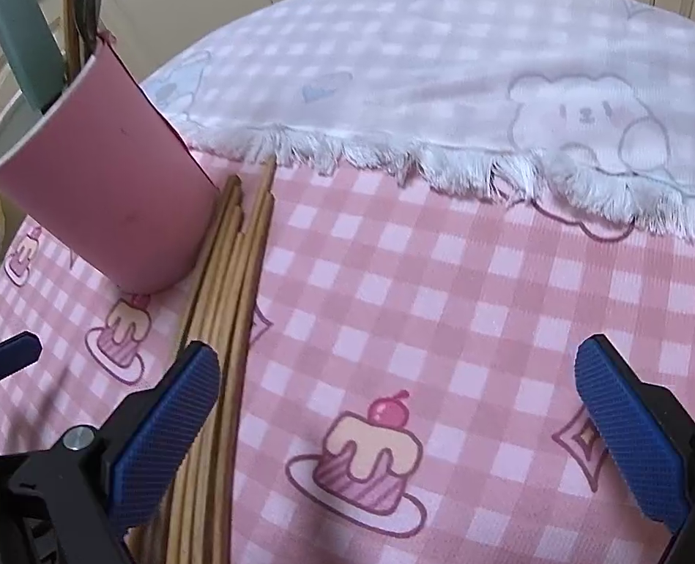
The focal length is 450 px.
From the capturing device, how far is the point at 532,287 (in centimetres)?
16.1

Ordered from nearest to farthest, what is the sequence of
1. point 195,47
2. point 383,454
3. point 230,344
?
point 383,454
point 230,344
point 195,47

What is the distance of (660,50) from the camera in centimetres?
17.9

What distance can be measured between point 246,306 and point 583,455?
147 millimetres

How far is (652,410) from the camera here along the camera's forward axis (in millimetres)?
75

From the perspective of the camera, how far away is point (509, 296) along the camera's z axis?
0.164m

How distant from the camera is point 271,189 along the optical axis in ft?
0.746

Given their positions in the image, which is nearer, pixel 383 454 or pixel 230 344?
pixel 383 454

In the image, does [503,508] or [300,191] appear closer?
[503,508]

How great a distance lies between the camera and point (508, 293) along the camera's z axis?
0.539ft

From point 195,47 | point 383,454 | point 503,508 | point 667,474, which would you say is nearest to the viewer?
point 667,474

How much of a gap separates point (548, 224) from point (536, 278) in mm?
25

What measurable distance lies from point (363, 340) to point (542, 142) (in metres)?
0.115

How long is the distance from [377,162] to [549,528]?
172mm

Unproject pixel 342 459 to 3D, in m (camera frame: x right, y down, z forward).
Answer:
(-0.003, 0.066, 0.159)

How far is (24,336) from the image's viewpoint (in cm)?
19.8

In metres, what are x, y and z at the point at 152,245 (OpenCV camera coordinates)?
(-0.092, -0.015, 0.200)

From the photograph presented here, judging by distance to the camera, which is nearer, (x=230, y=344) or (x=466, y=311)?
(x=466, y=311)

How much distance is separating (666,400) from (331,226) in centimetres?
15.7

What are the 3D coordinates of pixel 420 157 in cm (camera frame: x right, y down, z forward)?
(3.3, -5.7, 19.9)

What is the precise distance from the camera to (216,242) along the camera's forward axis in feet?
0.726

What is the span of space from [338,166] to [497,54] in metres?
0.109

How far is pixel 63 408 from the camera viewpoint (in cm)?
21.4
